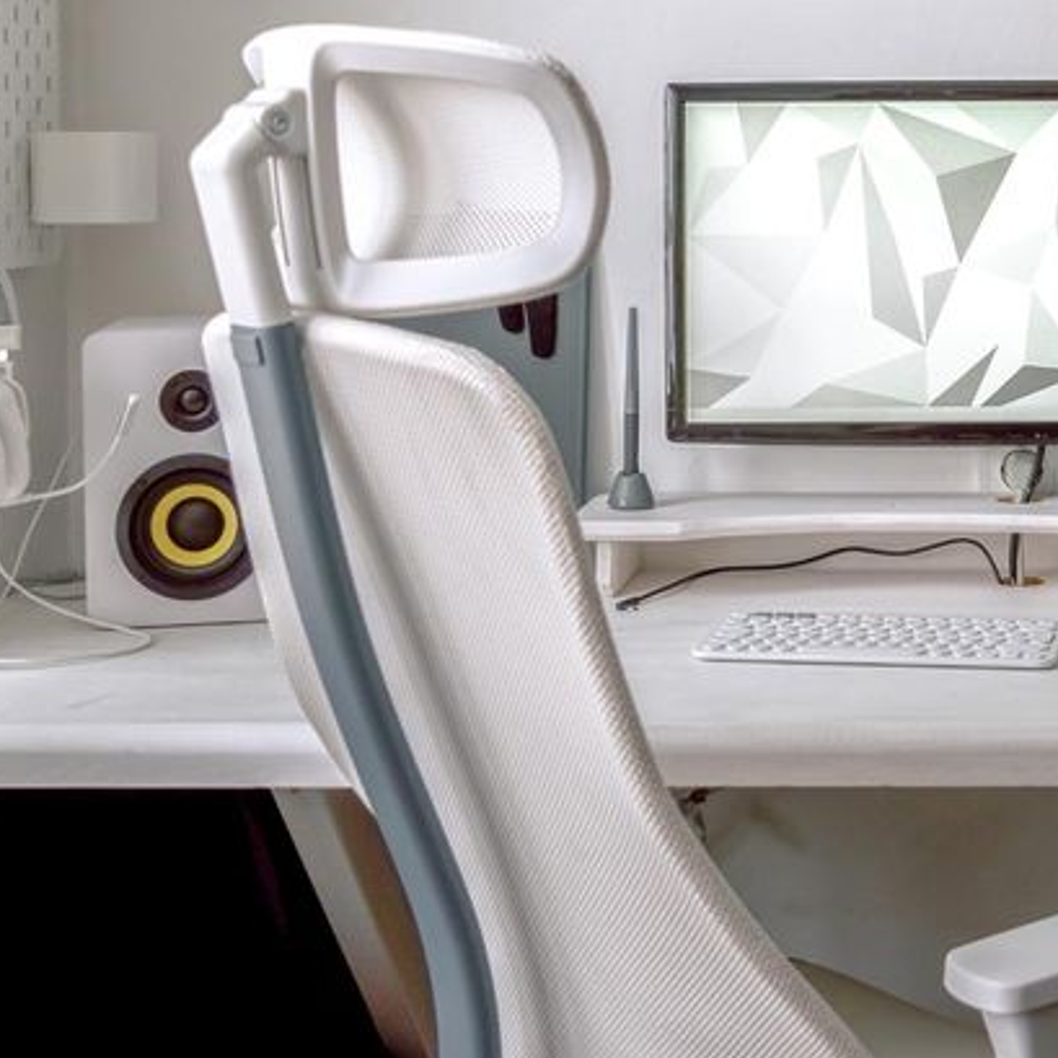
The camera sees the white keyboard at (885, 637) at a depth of 2157 millimetres.
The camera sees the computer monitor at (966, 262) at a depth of 2466 millimetres.
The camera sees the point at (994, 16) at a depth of 2522 millimetres.
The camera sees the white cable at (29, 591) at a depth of 2387 millimetres.
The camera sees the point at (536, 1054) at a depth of 1492 millimetres.
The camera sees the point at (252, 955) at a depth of 2205 millimetres.
